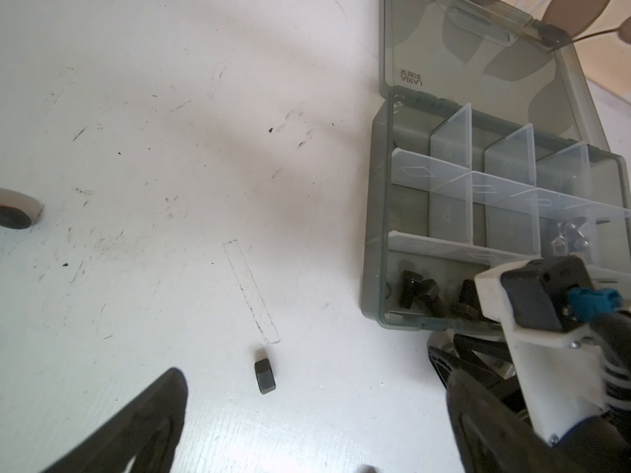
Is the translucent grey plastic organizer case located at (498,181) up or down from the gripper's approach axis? up
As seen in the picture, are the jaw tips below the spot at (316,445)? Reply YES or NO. NO
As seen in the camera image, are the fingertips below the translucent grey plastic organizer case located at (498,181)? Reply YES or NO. YES
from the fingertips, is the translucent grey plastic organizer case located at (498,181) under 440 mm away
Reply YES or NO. YES
